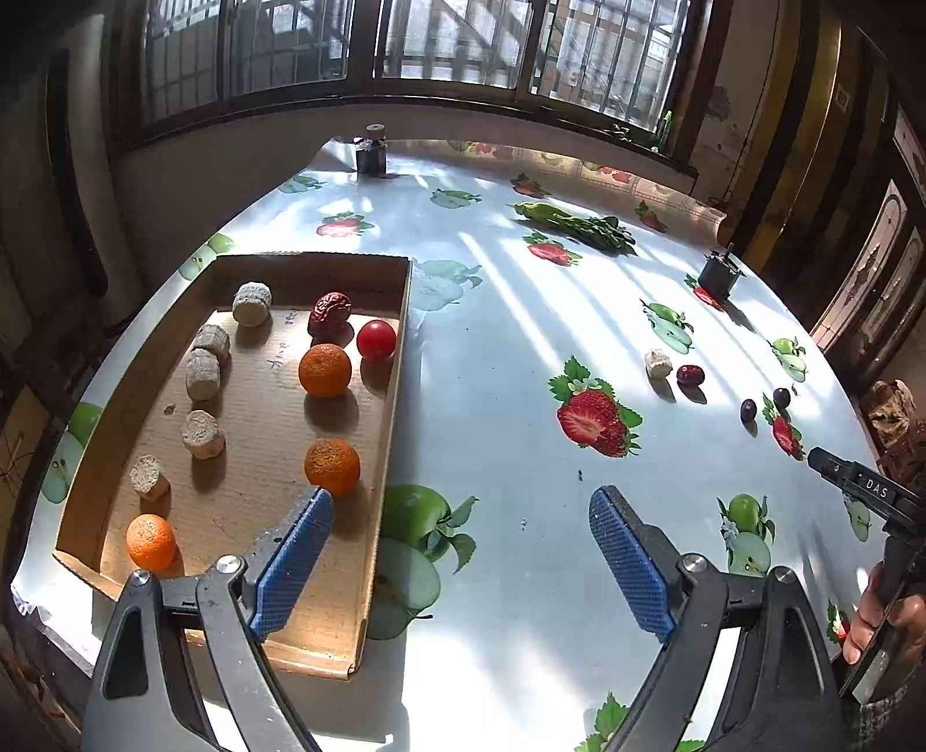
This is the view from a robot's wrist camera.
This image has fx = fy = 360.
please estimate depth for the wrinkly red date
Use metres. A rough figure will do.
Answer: approximately 0.26 m
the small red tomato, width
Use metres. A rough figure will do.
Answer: approximately 0.03 m
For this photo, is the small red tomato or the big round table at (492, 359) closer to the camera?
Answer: the small red tomato
